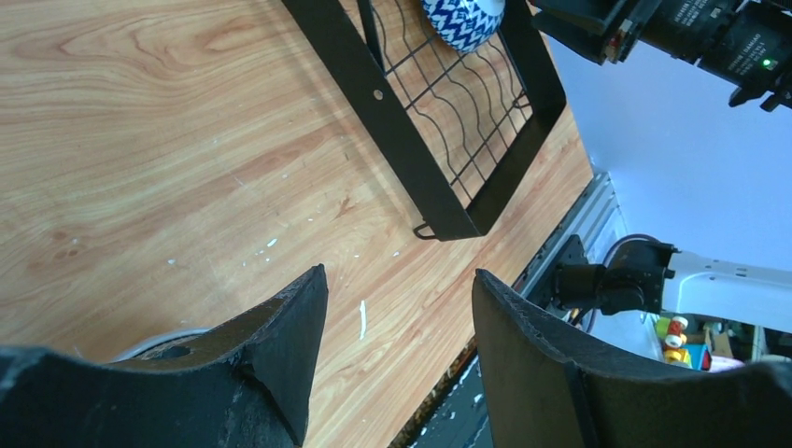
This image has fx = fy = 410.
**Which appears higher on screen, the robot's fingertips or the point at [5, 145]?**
the point at [5, 145]

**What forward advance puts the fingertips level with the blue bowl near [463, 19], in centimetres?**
35.1

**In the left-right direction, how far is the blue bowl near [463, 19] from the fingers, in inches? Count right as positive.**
2.5

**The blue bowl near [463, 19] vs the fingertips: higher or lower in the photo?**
higher

